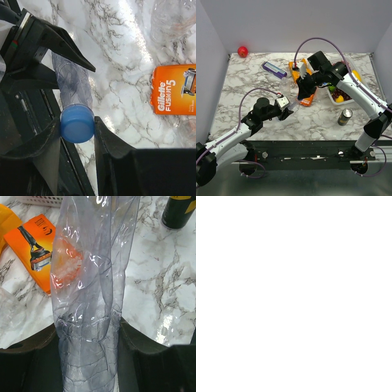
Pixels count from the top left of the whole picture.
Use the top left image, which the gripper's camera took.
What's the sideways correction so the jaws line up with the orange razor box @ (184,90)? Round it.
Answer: About 20 centimeters to the right.
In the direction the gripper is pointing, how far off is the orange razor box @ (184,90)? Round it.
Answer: 13 centimeters forward.
